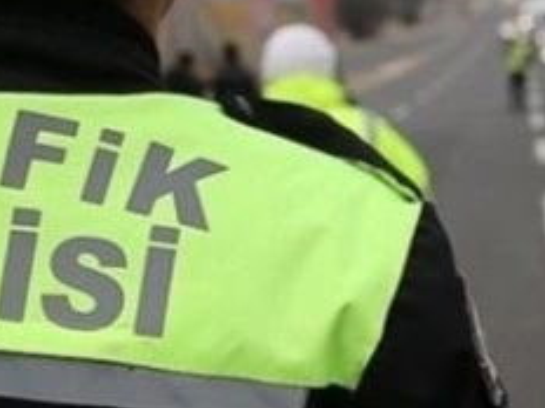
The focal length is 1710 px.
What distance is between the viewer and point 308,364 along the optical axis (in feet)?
4.23

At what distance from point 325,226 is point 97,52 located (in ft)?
0.84

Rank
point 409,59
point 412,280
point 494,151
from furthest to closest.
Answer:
point 409,59, point 494,151, point 412,280

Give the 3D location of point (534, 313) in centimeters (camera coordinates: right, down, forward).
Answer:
(161, 67, 1059)

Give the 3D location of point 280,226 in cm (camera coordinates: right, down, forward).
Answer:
(1, 2, 135)

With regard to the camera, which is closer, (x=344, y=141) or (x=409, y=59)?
(x=344, y=141)

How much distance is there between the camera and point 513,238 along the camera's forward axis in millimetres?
14562

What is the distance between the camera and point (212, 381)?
1298 millimetres

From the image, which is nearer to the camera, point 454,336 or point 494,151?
point 454,336

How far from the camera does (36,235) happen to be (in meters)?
1.37

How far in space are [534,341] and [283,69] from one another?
10.6ft

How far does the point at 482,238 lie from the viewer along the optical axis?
577 inches

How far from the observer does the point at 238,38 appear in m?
23.8

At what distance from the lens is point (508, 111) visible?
3585cm

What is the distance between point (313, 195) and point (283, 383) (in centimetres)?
16

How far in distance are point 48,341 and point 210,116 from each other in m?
0.24

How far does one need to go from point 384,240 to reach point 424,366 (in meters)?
0.10

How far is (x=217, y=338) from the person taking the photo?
1302 millimetres

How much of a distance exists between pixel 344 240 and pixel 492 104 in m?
38.5

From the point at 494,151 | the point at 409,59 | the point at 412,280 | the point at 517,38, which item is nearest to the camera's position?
the point at 412,280

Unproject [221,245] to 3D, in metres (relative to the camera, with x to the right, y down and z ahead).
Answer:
(-0.04, 0.03, 1.34)

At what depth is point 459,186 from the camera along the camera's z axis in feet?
64.8

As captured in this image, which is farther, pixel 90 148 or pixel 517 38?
pixel 517 38
